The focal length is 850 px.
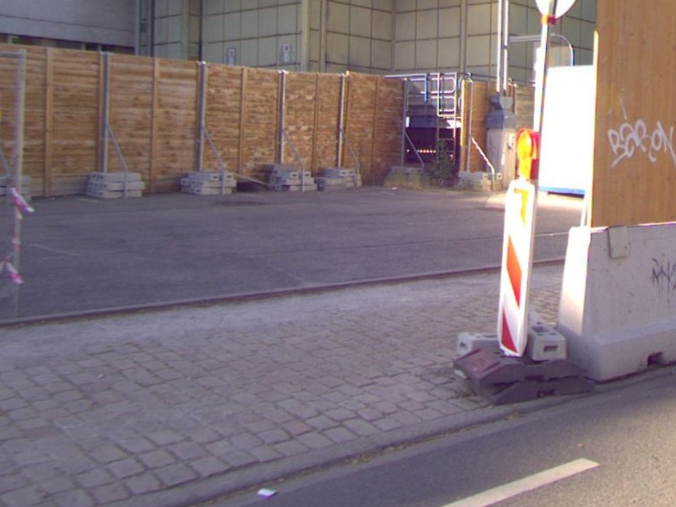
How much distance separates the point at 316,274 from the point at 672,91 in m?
4.25

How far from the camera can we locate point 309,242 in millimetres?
11071

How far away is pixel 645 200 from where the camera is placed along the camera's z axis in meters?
5.96

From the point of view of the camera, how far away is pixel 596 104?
5583 mm

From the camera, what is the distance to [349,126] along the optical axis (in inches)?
797

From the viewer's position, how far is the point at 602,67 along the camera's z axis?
5.54 m

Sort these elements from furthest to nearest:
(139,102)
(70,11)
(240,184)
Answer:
(70,11) → (240,184) → (139,102)

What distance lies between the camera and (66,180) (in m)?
16.0

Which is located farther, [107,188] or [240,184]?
[240,184]

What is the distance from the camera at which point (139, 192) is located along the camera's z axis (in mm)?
16657

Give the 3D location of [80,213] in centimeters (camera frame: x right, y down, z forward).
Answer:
(-367, -61, 1322)

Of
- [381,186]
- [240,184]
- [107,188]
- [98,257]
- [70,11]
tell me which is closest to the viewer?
[98,257]

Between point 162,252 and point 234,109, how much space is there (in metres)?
8.58

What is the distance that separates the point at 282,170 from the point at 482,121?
16.9 ft

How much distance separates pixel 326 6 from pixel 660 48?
20.0 metres

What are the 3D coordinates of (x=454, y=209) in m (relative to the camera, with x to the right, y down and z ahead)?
(2.06, -0.74, 15.01)

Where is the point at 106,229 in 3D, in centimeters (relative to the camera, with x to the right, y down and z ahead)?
(-286, -32, 1147)

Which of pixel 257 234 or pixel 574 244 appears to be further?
pixel 257 234

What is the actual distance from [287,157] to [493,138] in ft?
16.4

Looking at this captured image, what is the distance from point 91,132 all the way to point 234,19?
13015 millimetres

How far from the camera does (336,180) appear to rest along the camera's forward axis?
18830mm

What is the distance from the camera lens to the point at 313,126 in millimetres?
19555

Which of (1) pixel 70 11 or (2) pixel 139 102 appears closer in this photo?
(2) pixel 139 102
